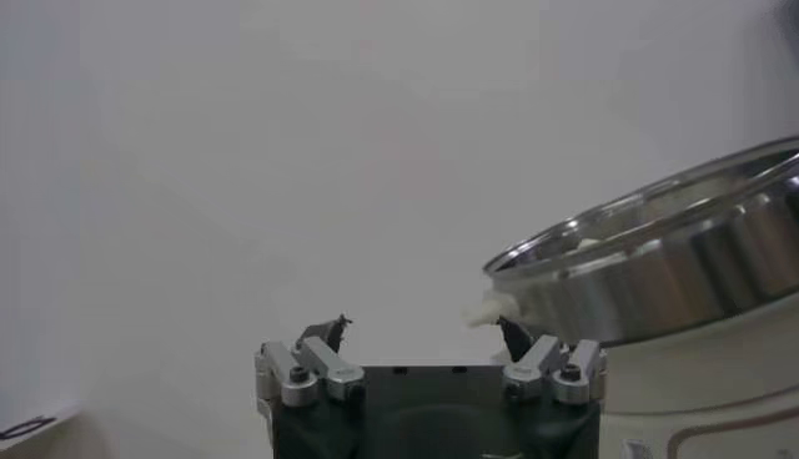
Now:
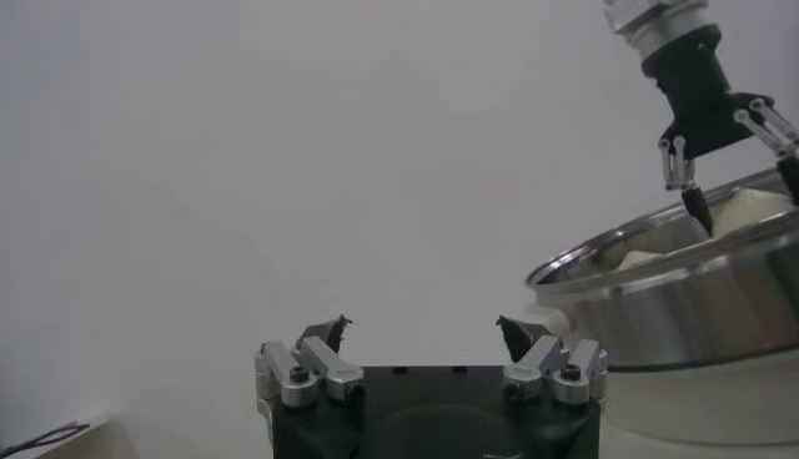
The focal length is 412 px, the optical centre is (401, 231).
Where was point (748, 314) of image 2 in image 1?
[676, 293]
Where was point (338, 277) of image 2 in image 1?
[311, 268]
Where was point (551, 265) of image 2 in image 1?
[509, 253]
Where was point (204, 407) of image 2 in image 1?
[176, 398]
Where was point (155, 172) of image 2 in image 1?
[123, 164]
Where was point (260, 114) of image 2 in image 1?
[230, 105]
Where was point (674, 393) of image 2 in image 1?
[614, 368]
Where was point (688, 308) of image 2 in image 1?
[625, 289]
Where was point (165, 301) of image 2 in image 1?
[135, 293]
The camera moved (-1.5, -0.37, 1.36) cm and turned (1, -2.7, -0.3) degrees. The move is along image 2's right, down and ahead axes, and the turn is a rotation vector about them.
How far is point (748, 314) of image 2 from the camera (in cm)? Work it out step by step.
In image 1: (676, 293)
Lens distortion: small
With the camera's turn undone = (676, 293) rotated by (-1, 2.7, 0.3) degrees = (705, 304)
Disparity in x = 705 − 748 = -43 px
Pixels from centre = 705 − 401 = 304 px
Depth = (focal length × move right − pixels from centre × move ahead) / disparity = (412 × (-1.5) − 304 × 1.36) / (-43) = (-618 − 413.44) / (-43) = -1031.44 / (-43) = 24.0 cm
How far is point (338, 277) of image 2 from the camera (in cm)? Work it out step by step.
In image 1: (311, 268)
Lens distortion: small
With the camera's turn undone = (311, 268) rotated by (-1, 2.7, 0.3) degrees = (331, 274)
Disparity in x = 331 − 338 = -7 px, too small to triangulate
Depth by eye ≈ 68.1 cm
